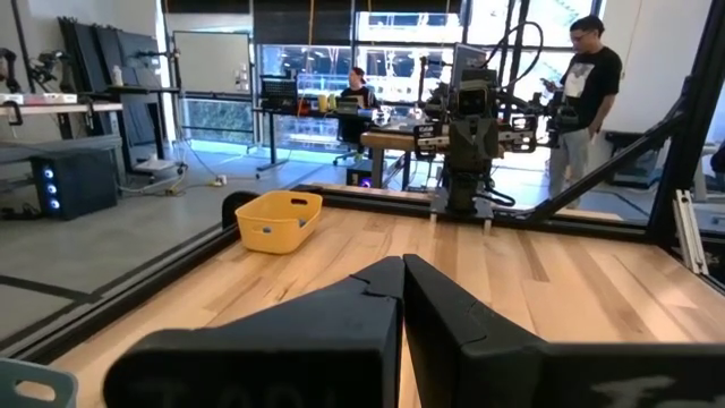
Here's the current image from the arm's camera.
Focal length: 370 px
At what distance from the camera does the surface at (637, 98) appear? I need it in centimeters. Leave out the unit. 394
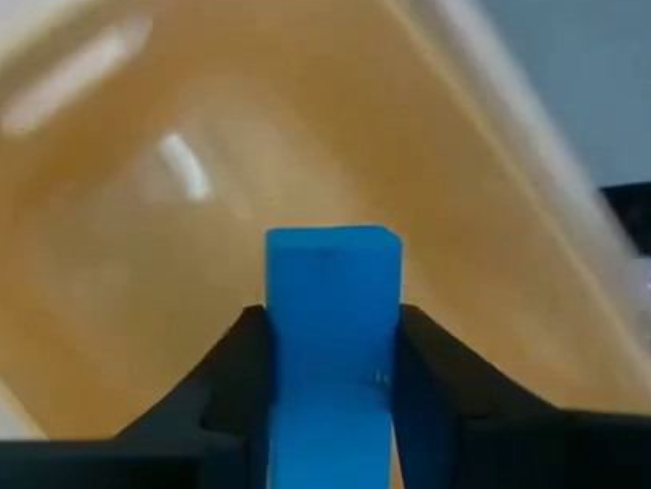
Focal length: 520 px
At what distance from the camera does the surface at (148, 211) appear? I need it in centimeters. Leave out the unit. 13
